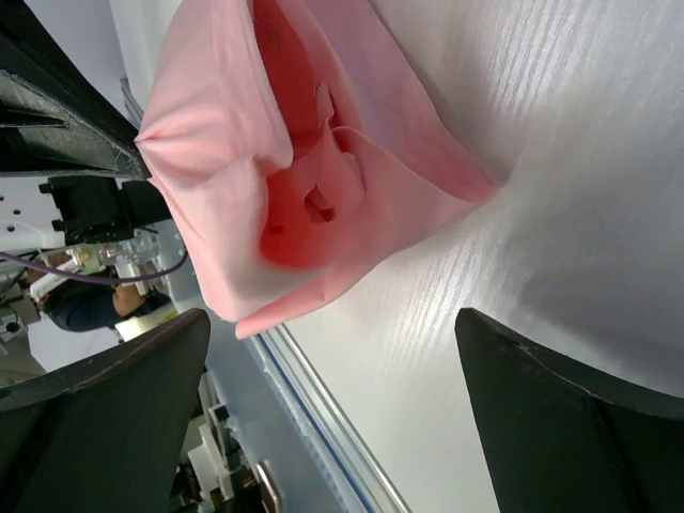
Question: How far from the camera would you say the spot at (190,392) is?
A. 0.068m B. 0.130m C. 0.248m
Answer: B

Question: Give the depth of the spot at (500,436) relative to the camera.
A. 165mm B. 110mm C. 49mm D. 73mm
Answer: B

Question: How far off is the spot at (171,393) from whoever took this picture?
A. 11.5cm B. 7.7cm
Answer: A

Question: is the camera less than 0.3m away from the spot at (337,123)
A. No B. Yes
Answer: B

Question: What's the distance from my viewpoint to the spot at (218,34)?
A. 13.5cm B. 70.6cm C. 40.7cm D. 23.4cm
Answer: A

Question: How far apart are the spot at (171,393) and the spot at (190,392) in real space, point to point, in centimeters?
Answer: 1.5cm

